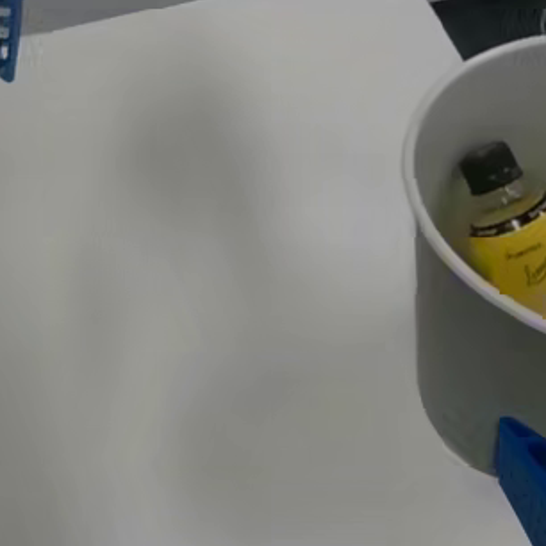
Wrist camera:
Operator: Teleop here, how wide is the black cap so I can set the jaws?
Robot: 1.2 inches.
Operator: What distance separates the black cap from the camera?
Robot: 16.4 inches.
